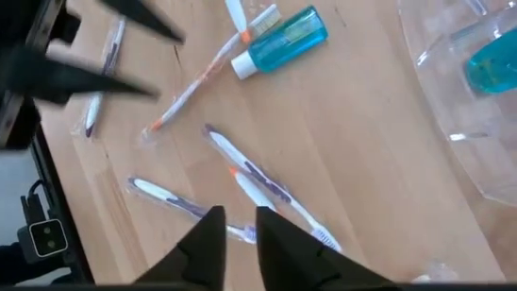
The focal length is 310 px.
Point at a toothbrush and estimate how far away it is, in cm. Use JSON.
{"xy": [221, 143], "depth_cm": 32.6}
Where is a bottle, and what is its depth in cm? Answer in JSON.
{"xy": [301, 33], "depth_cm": 27.6}
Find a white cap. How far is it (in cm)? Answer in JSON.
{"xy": [244, 66], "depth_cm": 30.2}
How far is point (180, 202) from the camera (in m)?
0.35
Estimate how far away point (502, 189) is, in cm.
24.3
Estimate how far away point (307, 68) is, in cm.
29.4
